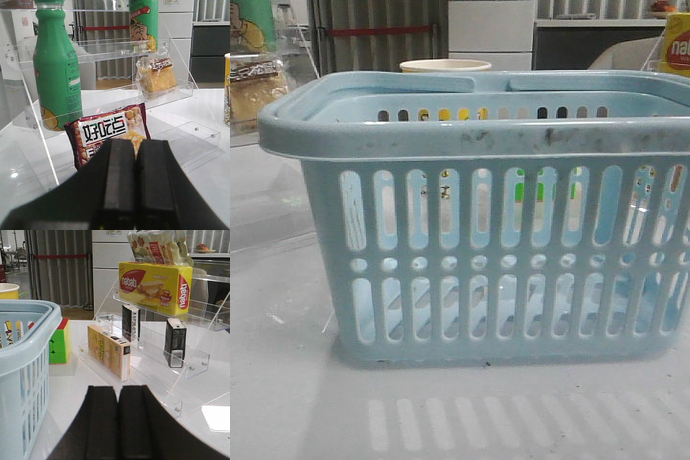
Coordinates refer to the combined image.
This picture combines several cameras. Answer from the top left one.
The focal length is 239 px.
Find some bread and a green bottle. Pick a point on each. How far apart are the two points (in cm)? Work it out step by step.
Bread: pixel (157, 76), depth ≈ 49.2 cm
Green bottle: pixel (56, 69), depth ≈ 34.5 cm
Offset across the image ≈ 15.8 cm
Depth offset = 49.2 - 34.5 = 14.7 cm
Distance = √(offset across the image² + depth offset²) = √(15.8² + 14.7²) = 21.6 cm
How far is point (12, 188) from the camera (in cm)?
40.3
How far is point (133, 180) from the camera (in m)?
0.09
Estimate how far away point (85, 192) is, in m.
0.07
